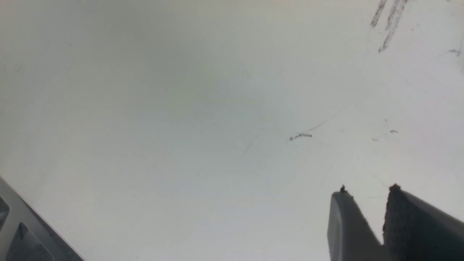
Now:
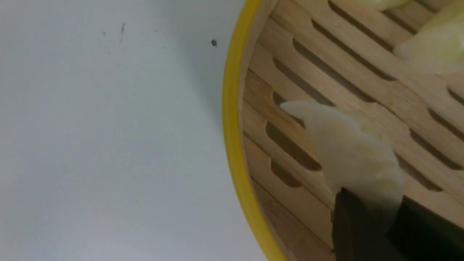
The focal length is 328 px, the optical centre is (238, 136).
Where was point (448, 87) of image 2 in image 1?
out of view
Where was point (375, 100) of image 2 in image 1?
out of view
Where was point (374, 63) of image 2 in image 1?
out of view
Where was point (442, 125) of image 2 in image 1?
out of view
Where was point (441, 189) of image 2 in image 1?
out of view
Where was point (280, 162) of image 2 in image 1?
out of view
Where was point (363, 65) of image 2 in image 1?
out of view
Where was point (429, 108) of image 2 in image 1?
out of view
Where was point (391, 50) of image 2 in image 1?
out of view
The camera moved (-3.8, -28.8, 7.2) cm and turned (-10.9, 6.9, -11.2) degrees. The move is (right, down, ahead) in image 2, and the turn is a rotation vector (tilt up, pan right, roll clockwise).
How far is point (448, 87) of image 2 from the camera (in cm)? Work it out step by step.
Match in image 1: out of view, so can't triangulate
Depth by eye ≈ 16.6 cm
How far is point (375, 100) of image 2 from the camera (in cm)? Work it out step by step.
Match in image 1: out of view, so can't triangulate
Depth by eye ≈ 17.0 cm
